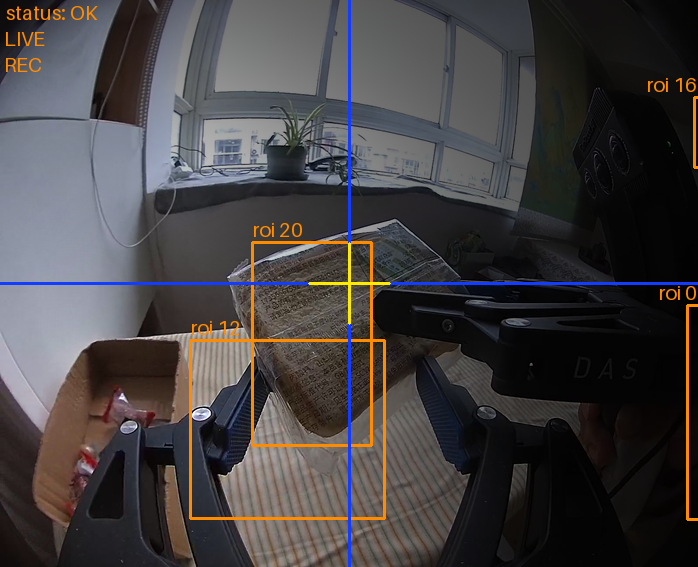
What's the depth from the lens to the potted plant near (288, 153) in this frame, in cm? roughly 74 cm
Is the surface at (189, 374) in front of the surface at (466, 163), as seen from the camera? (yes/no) yes
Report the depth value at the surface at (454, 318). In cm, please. roughly 8 cm
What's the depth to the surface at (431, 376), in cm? roughly 9 cm
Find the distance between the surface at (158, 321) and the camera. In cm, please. roughly 76 cm
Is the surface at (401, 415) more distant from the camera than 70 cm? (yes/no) no
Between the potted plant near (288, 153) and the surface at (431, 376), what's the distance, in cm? roughly 82 cm
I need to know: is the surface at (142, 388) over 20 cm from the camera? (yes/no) yes
